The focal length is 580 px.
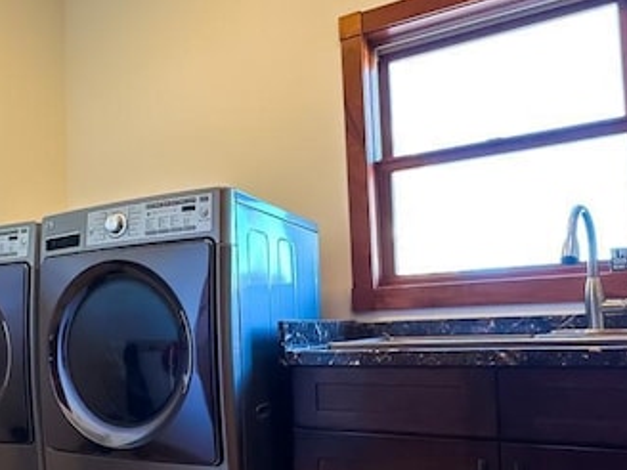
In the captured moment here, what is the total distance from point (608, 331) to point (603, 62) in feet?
3.02

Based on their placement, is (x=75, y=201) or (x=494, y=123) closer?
(x=494, y=123)

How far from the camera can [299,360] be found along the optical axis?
150cm

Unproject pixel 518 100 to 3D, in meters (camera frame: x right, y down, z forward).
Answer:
(0.70, -0.45, 2.18)

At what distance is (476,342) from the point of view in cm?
156

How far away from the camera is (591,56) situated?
6.93ft

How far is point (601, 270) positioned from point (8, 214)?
230cm

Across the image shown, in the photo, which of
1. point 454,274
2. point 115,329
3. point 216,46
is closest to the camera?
point 115,329

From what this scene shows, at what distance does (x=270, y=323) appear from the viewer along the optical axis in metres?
1.64

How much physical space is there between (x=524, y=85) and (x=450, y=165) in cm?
35

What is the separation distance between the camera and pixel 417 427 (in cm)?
139

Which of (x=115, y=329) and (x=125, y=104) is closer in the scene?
(x=115, y=329)

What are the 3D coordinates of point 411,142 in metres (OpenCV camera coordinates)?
(0.36, -0.34, 2.32)

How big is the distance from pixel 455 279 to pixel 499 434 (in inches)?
32.5

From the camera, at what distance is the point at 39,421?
1632 mm

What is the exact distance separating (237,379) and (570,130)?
54.7 inches

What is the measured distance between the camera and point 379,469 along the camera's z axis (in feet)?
4.62

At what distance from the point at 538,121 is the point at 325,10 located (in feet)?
2.96

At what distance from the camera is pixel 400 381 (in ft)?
4.67

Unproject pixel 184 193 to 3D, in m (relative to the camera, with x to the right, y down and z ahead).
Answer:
(-0.35, -0.11, 1.54)

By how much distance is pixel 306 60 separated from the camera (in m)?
2.39

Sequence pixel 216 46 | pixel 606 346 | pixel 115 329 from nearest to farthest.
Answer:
1. pixel 606 346
2. pixel 115 329
3. pixel 216 46

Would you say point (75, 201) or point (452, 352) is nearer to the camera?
point (452, 352)
